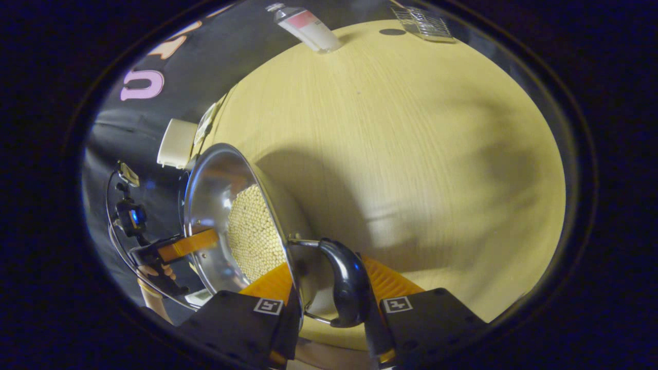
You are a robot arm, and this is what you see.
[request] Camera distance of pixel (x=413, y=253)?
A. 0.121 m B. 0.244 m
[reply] A
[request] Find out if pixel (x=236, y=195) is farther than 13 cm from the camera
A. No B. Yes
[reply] B
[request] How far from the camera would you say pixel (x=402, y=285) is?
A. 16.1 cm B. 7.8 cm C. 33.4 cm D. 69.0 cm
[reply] B
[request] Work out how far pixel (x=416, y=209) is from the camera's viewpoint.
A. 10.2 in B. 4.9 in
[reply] B
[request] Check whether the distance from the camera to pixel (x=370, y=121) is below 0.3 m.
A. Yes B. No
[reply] A
